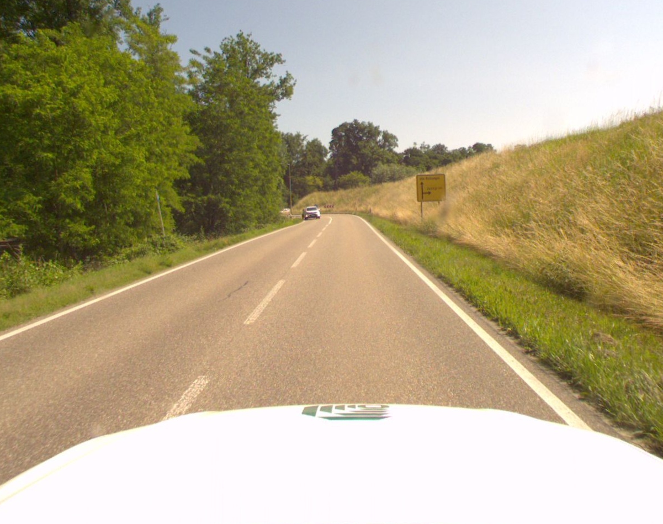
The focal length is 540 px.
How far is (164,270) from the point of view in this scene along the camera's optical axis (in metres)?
12.8

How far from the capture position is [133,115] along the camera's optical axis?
19.4 meters

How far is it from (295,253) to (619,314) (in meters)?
10.2

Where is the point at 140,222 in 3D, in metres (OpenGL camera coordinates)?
(-8.27, 1.73, -23.31)

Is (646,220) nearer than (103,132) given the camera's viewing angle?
Yes

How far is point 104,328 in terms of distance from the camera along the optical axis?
22.4ft

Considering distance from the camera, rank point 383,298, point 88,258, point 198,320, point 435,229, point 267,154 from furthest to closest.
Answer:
point 267,154 → point 435,229 → point 88,258 → point 383,298 → point 198,320

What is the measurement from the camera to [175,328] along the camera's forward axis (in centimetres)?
676

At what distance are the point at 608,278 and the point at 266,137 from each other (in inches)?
1435

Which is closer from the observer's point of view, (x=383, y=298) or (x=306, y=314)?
(x=306, y=314)

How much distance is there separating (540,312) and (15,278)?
1366 cm

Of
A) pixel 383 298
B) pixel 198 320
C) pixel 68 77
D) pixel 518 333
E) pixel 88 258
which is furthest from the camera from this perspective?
pixel 88 258

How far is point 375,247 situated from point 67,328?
11.8 metres

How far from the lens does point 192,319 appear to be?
7190 mm

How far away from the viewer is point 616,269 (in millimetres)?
8035

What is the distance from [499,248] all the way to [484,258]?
946 mm

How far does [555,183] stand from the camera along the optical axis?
16521 mm

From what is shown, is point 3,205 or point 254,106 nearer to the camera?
point 3,205

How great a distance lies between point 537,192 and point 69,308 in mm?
12438

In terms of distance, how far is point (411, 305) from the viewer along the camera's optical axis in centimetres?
798

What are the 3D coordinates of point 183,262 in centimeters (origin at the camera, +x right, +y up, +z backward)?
(-397, 4, -1448)

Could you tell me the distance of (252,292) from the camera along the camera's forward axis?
9.33 metres

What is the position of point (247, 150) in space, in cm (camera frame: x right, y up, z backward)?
(-520, 684, -3250)
